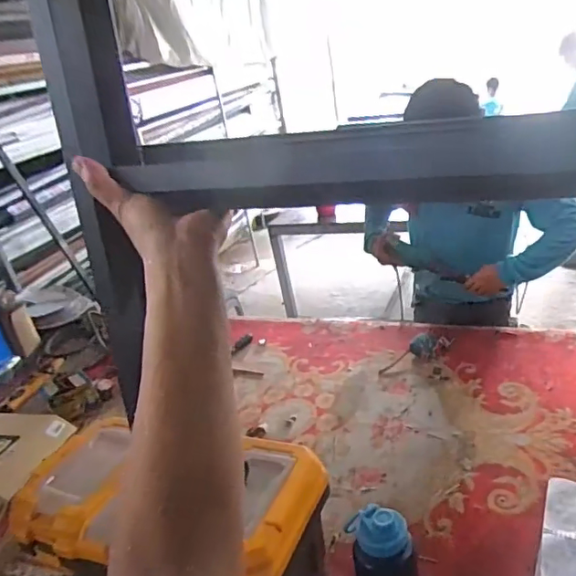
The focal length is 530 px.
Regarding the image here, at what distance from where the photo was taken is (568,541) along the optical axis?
0.854 metres

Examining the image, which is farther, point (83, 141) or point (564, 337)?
point (564, 337)

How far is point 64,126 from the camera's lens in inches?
19.46

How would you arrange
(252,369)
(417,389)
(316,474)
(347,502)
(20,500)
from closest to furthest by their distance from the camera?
(316,474), (20,500), (347,502), (417,389), (252,369)

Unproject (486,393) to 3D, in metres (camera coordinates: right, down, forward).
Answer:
(0.517, 0.276, 1.288)

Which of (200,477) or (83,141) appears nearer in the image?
(200,477)

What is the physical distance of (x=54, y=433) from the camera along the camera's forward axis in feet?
4.795

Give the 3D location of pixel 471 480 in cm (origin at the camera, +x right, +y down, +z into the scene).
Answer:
(40.0, 41.9, 105.7)

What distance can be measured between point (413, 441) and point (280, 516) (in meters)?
0.542

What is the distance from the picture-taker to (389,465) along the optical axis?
3.814ft

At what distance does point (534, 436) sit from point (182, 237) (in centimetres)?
102.2

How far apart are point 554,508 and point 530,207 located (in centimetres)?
88.2

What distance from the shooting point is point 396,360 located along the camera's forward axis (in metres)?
1.501

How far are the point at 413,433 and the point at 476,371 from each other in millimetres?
291

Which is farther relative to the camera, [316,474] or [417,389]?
[417,389]

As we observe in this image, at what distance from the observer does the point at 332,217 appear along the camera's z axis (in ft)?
9.451

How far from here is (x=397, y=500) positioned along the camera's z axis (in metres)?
1.052

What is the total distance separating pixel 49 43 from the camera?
476 mm

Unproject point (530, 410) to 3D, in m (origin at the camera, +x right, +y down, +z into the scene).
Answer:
(0.603, 0.302, 1.208)

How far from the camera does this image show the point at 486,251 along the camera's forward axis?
1.539m

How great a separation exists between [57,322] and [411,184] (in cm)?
145.5

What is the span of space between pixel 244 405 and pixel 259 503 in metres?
0.663

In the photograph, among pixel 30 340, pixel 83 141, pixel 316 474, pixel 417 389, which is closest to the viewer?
pixel 83 141
